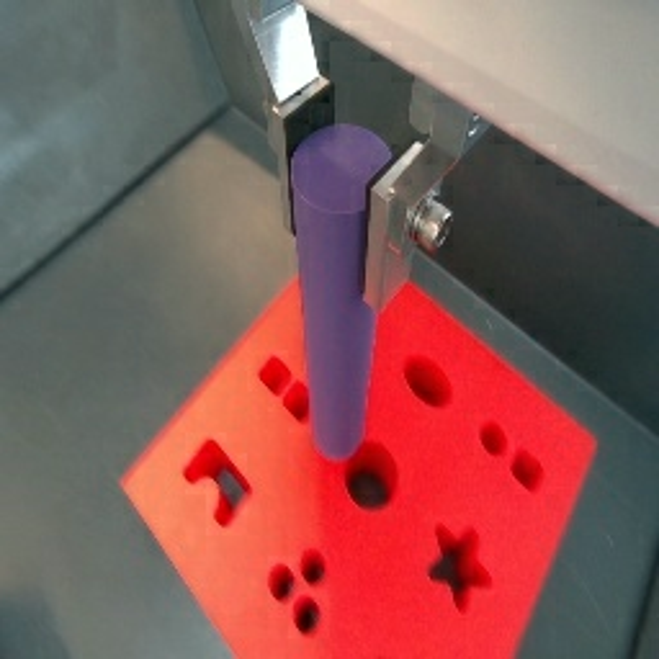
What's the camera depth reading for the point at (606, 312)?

Approximately 30.0 cm.

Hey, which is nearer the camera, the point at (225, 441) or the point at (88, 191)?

The point at (225, 441) is nearer.

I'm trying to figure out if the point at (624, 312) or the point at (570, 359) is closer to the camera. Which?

The point at (624, 312) is nearer the lens.

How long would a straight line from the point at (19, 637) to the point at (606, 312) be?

Straight line: 45.2 cm.

